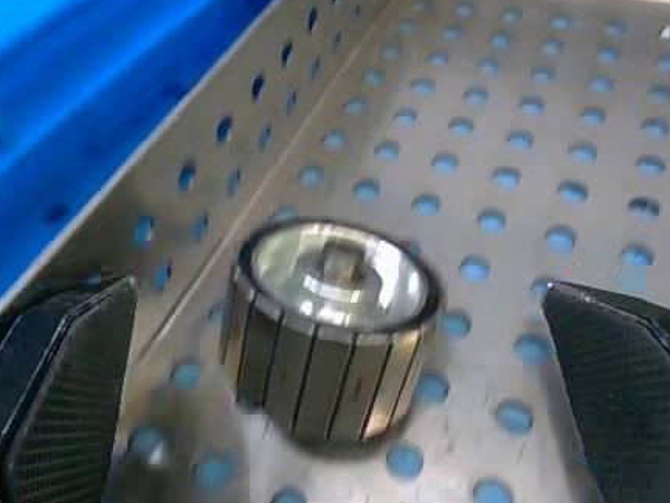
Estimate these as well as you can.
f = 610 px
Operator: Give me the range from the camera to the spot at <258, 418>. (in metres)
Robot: 0.111 metres
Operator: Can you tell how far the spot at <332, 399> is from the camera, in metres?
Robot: 0.102 metres
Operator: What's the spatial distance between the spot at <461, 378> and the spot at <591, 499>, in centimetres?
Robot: 2.8 centimetres
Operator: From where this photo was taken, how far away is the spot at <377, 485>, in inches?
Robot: 4.1 inches
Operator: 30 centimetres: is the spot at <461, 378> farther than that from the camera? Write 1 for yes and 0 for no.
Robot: 0
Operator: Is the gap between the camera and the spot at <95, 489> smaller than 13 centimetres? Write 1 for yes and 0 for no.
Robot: 1
